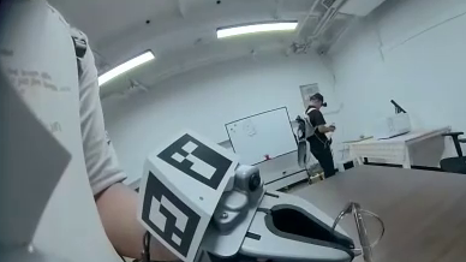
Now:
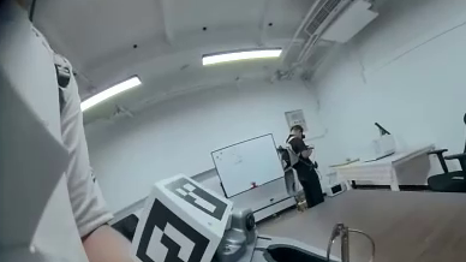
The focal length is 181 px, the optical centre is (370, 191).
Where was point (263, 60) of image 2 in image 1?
[279, 33]
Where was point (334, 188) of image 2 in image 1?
[346, 164]
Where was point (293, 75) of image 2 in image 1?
[309, 48]
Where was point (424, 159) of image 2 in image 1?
[439, 140]
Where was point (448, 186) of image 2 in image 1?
[460, 170]
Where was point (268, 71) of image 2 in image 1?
[284, 44]
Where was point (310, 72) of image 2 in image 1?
[327, 46]
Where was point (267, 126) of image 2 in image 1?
[281, 100]
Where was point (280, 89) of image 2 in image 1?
[295, 62]
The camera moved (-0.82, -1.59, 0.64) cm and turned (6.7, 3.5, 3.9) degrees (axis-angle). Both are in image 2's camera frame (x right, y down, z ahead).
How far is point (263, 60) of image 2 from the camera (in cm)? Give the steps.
In image 1: (279, 33)
Lens distortion: too large to triangulate
Depth by eye ~ 292.2 cm
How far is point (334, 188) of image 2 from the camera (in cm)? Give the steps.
In image 1: (346, 164)
Lens distortion: small
Without the rotation = (346, 164) rotated by (-6.7, -3.5, -3.9) degrees = (334, 187)
Shift in y = 187 - 188 = -1 px, too small to triangulate
Depth by eye ~ 441.2 cm
